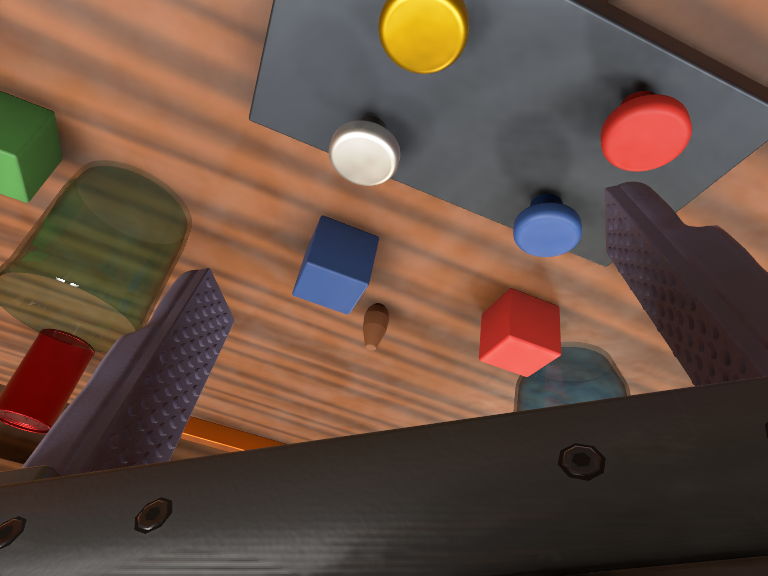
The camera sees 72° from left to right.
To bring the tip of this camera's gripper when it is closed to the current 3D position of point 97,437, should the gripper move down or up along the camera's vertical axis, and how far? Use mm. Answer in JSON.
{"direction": "down", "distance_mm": 37}

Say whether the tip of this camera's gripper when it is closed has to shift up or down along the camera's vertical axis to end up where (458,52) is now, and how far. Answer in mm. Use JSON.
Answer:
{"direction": "up", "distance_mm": 97}

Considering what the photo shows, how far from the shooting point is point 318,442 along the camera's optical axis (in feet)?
0.22

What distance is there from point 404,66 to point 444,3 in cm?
3.4

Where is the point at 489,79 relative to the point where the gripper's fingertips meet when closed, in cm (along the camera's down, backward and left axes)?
(-9.9, -12.3, -4.9)

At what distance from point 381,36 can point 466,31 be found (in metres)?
0.04

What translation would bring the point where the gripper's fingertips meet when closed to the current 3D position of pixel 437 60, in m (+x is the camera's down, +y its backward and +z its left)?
(-0.095, -0.089, -0.019)

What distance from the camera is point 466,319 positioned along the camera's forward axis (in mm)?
504

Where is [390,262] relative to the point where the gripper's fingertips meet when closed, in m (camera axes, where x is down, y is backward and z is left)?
(-0.014, -0.301, 0.000)

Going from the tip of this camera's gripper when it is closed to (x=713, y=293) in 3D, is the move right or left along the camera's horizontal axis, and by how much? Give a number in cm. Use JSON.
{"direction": "right", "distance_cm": 5.3}

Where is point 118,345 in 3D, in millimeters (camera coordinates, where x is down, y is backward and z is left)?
(14, -128, 64)

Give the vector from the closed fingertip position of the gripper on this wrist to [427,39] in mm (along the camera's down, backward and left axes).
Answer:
(-101, -82, -14)

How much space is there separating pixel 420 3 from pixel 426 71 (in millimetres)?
31

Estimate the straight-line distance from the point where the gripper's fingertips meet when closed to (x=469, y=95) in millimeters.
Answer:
167

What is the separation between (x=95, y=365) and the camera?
743 mm

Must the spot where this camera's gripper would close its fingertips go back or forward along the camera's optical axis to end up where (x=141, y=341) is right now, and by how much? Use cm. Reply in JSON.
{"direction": "back", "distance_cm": 2.6}

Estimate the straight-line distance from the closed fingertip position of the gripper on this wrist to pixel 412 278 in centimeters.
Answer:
31.5

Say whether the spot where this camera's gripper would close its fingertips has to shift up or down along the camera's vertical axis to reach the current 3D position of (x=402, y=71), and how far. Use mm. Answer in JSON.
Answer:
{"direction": "up", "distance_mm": 105}

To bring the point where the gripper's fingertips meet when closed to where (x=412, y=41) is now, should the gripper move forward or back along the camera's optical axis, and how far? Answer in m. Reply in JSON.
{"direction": "forward", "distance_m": 0.084}

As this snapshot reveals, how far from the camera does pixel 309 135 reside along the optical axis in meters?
0.32
